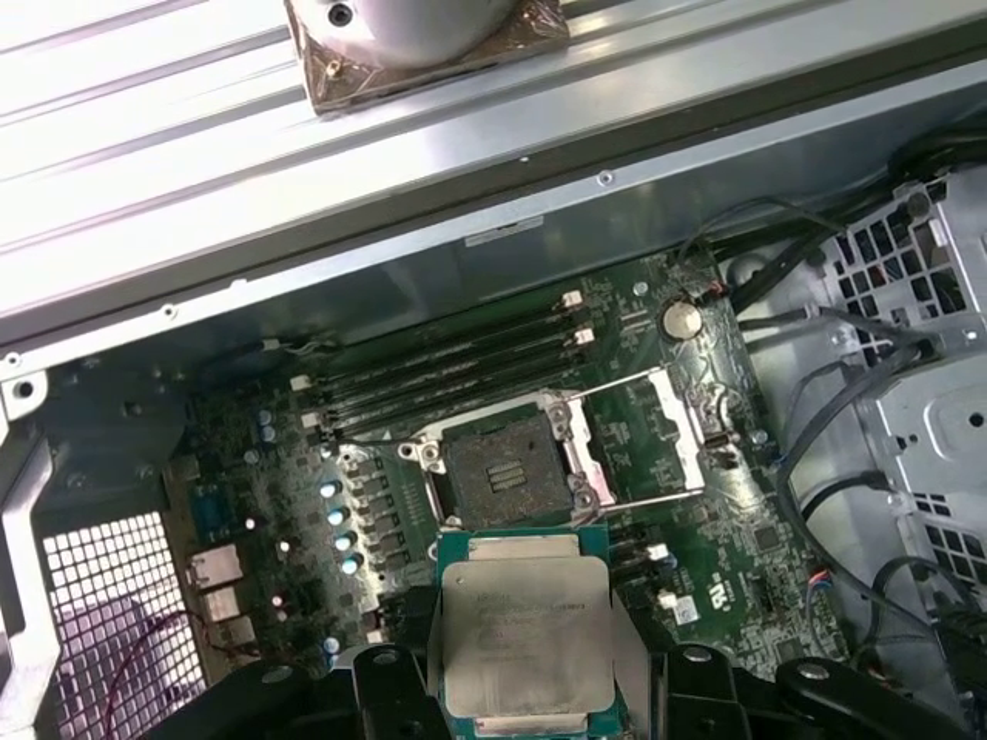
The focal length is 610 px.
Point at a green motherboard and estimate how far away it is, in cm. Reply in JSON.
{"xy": [310, 477], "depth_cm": 32.7}
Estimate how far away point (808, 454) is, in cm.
33.7
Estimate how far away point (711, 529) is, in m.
0.321
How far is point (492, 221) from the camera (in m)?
0.185
